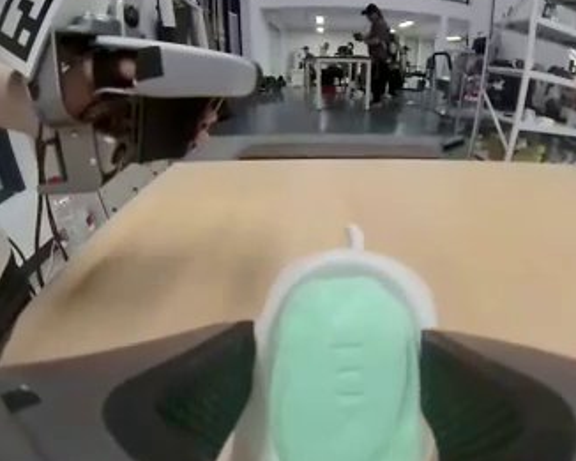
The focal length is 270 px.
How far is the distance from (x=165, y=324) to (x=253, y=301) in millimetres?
73

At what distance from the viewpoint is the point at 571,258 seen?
202 mm

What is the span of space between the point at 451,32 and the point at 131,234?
947.9 centimetres

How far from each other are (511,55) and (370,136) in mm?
5146

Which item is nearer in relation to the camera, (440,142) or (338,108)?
(440,142)

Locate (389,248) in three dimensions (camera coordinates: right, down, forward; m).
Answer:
(0.103, 0.020, 0.261)

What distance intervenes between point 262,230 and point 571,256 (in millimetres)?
364

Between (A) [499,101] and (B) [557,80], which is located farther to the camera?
(A) [499,101]

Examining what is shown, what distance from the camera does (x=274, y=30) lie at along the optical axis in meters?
6.464

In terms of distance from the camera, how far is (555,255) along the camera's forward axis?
0.693 ft

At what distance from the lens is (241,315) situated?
0.693 feet

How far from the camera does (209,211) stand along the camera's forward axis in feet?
1.156

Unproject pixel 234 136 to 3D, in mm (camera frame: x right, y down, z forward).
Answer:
(-641, -1063, 2964)

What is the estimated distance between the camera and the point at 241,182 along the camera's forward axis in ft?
1.377

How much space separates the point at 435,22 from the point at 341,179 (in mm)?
9093

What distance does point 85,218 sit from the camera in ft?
4.915

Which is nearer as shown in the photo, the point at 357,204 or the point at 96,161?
the point at 96,161

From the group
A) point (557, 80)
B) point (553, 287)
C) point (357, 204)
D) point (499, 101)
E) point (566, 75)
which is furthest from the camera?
point (499, 101)

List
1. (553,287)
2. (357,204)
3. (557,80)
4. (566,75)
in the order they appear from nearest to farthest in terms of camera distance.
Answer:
(553,287) → (357,204) → (557,80) → (566,75)

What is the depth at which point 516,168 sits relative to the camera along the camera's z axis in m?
0.406

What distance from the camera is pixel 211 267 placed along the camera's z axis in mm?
261

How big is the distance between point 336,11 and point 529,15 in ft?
22.664

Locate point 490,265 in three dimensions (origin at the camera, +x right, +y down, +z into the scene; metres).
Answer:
(0.197, 0.041, 0.218)
